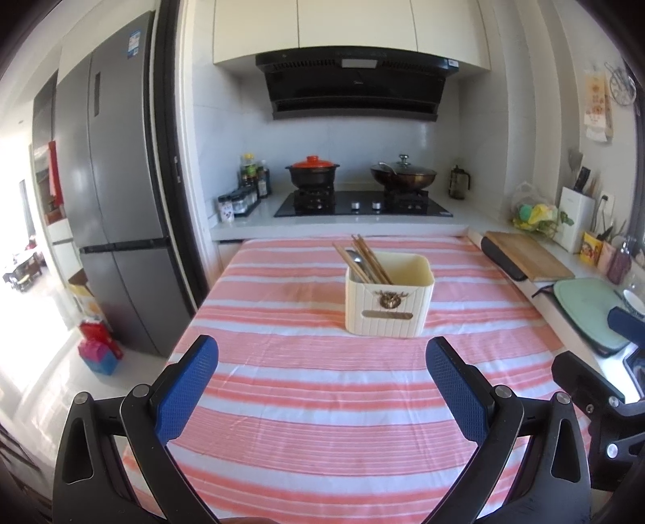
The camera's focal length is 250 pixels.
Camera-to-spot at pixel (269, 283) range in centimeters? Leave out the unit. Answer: 64.9
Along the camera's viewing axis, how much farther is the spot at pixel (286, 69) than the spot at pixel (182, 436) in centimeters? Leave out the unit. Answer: 58.8
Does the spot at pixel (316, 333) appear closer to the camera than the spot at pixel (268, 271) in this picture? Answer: yes
